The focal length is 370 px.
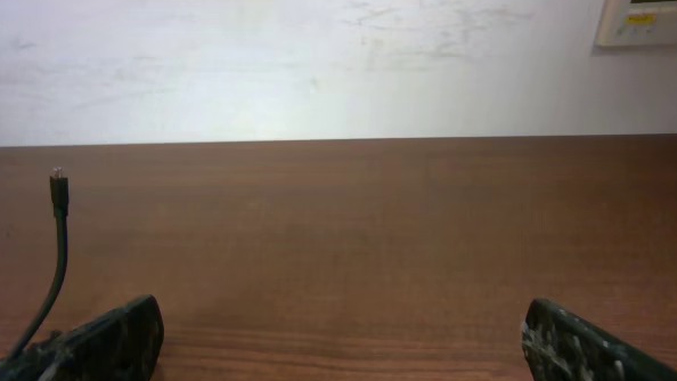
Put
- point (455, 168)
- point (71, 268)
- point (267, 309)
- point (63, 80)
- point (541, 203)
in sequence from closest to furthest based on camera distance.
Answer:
point (267, 309) → point (71, 268) → point (541, 203) → point (455, 168) → point (63, 80)

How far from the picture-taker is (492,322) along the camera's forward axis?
29.6cm

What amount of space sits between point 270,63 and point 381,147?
0.719 ft

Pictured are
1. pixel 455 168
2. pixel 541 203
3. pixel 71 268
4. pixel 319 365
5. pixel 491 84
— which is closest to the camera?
pixel 319 365

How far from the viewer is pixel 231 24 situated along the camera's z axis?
55.3 centimetres

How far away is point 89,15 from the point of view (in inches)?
21.99

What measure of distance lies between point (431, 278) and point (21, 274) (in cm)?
40.8

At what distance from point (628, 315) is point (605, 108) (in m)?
0.411

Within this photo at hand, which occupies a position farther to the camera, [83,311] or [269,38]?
[269,38]

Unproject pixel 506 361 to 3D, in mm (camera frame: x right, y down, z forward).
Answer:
(122, 124, 267)

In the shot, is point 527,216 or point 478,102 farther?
point 478,102

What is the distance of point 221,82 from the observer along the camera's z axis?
1.961 feet

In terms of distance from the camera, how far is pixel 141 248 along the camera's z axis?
0.404 metres

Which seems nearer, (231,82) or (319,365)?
(319,365)

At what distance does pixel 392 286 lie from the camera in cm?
33.7

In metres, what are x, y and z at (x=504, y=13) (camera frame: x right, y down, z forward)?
(0.238, -0.254, 0.521)

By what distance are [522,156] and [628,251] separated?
0.218 meters

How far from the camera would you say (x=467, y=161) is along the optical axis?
542 mm

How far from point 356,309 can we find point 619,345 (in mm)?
260

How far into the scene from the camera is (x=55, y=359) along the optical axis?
0.209ft

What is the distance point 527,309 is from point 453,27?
0.408 m

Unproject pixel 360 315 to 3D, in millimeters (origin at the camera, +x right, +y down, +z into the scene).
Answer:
(19, 104, 309)

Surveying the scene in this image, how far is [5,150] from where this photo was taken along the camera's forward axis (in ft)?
2.179
